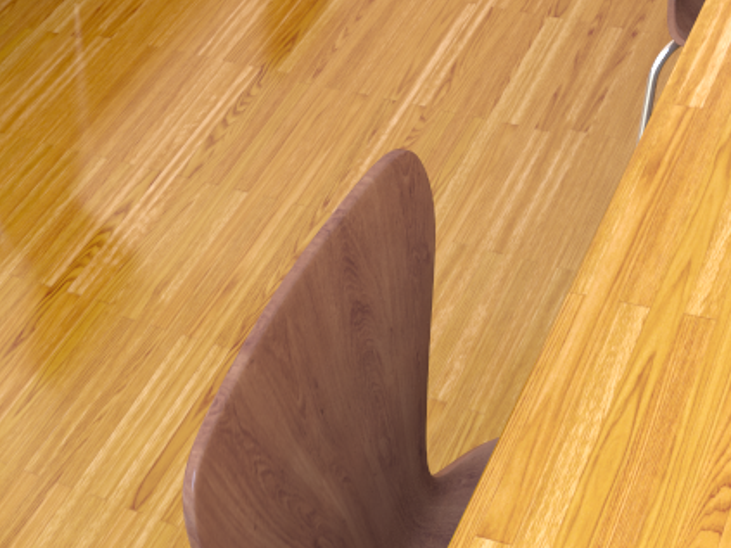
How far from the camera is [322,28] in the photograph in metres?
2.63

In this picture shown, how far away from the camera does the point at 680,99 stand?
4.35 feet

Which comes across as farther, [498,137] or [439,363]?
[498,137]

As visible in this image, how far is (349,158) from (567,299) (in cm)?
122

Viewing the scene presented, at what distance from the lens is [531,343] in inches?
78.3

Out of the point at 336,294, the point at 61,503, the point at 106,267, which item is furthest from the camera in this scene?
the point at 106,267

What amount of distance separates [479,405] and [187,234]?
56 cm

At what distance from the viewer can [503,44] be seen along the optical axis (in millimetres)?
2528

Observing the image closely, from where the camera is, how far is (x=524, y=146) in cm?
231

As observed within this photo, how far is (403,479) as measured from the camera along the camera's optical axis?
1.23m

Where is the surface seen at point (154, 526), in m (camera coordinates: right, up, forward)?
(-0.25, -0.30, 1.82)

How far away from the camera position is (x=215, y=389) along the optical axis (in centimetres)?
199

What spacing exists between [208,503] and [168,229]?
1.33 meters

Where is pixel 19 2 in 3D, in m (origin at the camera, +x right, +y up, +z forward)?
(-0.64, 0.50, 2.82)

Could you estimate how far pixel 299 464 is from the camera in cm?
108

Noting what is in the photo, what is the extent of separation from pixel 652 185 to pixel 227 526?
0.47 m

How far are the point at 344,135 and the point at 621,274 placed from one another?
126 centimetres

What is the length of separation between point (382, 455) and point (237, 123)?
1321 millimetres

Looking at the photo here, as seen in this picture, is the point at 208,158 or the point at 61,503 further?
the point at 208,158

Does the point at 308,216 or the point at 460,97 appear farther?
the point at 460,97

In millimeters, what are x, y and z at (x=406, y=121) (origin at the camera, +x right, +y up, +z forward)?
(64, 237, 2391)

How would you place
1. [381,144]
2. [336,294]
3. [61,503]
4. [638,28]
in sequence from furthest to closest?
[638,28] > [381,144] > [61,503] > [336,294]

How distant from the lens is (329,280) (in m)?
1.10
